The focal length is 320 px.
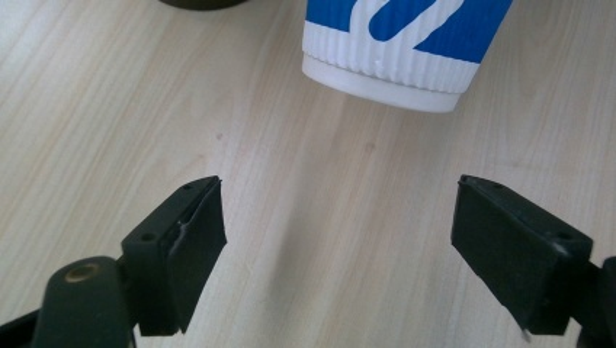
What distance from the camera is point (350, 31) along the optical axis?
0.093 meters

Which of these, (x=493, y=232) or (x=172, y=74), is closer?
(x=493, y=232)

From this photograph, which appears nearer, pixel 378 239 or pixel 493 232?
pixel 493 232

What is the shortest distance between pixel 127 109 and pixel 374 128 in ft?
0.468

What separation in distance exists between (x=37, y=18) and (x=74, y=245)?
0.143 metres

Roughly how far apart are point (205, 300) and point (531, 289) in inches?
5.64

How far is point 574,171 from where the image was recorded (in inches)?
6.94

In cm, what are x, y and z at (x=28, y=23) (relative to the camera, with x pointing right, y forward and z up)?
(-17.1, 19.2, 9.2)

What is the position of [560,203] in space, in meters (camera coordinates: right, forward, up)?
(0.139, 0.173, -0.016)

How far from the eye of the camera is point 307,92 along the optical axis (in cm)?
18.4

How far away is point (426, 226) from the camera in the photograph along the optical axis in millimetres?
169

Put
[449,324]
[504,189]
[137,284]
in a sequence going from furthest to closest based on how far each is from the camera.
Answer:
[449,324] → [504,189] → [137,284]

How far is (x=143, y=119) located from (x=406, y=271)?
0.168 metres

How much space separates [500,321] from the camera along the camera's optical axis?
16.1 centimetres

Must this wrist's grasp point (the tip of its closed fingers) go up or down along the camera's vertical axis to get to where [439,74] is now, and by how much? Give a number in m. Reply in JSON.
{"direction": "up", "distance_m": 0.038}

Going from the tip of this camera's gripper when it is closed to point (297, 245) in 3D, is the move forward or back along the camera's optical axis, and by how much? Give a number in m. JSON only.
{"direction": "forward", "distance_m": 0.053}

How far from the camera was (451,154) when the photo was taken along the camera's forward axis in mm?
177

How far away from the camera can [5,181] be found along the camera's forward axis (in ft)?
0.566

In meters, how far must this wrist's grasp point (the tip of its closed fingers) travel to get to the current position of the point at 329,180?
0.060

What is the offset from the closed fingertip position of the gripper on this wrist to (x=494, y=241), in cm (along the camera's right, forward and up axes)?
(3.7, -3.4, -1.0)

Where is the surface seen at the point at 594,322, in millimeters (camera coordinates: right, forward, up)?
(55, 61, -29)

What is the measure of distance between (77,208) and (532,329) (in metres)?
0.202

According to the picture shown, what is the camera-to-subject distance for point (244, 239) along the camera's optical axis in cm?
16.7

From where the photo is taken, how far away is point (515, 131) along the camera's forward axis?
0.181 meters

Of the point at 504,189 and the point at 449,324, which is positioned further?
the point at 449,324

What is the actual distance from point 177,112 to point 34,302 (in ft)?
0.401

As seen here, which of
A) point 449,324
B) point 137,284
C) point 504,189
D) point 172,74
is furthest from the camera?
point 172,74
